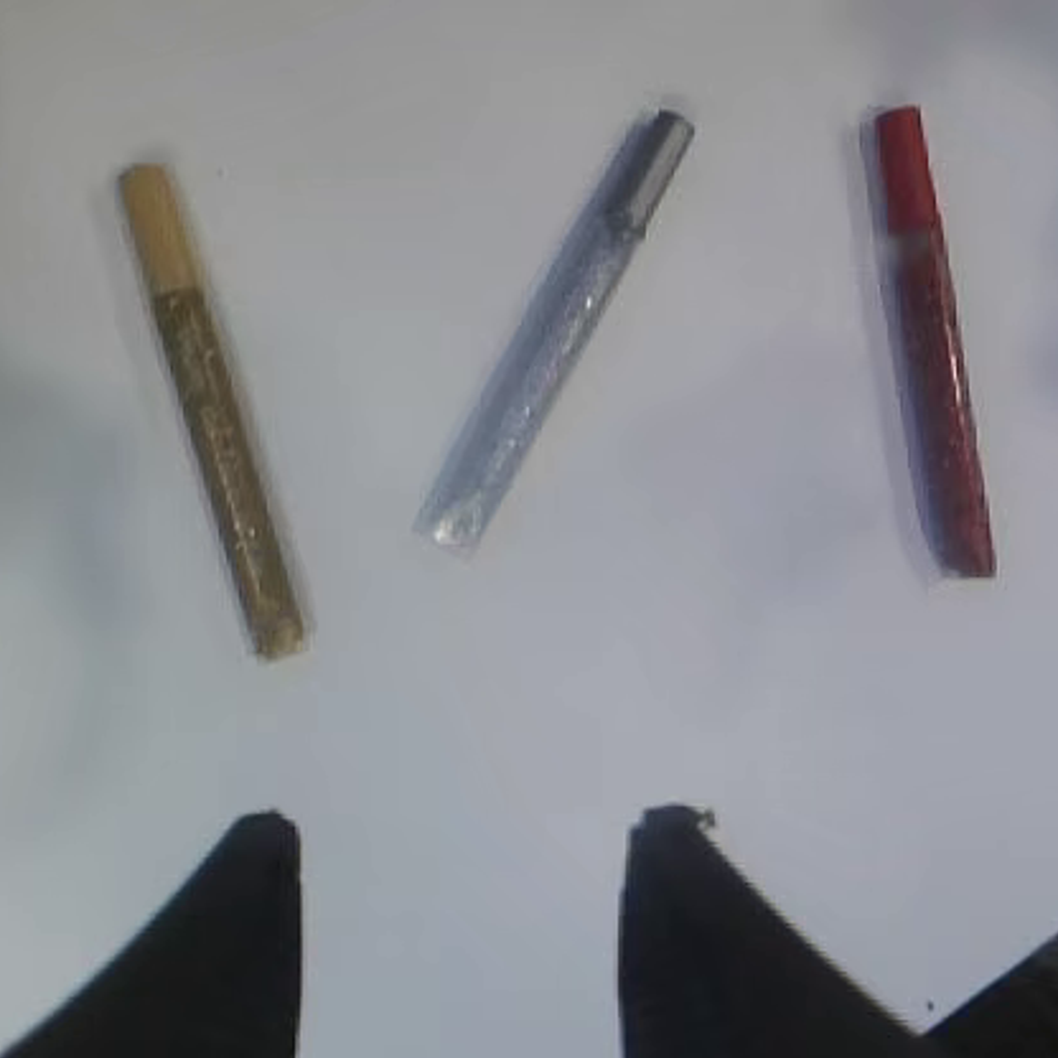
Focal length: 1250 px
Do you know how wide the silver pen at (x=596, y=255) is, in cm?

1.8

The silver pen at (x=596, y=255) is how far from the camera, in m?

0.339

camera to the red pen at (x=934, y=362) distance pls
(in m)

0.348

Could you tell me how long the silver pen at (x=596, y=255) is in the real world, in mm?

132

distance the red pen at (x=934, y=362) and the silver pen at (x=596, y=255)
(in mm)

99

